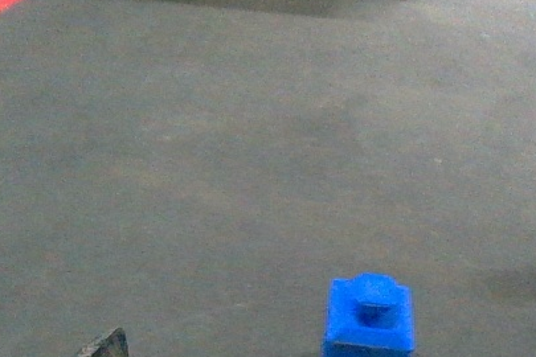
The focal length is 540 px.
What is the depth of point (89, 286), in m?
0.389
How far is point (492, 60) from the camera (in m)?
0.792
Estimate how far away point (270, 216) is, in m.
0.465
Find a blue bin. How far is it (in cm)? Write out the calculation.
Pixel: (367, 344)
Opposite edges: (324, 339), (412, 351)
Size in the image = sqrt((412 - 324)^2 + (351 - 339)^2) = 89 px
Physical size ≈ 4.5 cm
Depth = focal length * physical size / size in the image = 540 * 4.5 / 89 = 27.3 cm
